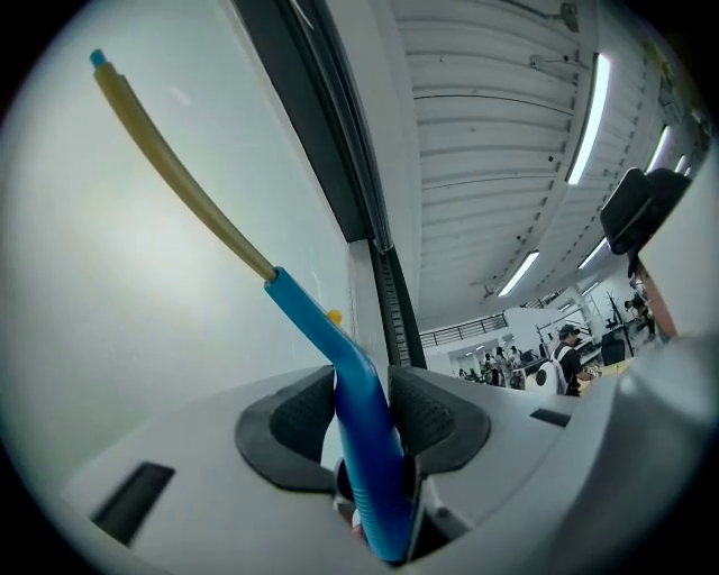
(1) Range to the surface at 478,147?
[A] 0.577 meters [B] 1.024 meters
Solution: [B]
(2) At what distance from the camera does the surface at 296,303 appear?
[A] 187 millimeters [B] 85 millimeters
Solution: [B]
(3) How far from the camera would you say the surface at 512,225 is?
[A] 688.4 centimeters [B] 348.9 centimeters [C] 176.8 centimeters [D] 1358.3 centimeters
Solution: [C]
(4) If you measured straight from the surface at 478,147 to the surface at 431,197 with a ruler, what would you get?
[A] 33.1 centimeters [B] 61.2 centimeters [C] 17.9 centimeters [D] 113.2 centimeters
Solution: [B]
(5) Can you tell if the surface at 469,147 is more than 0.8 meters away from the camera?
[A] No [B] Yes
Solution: [B]
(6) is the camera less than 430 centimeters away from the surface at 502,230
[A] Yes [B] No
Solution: [A]
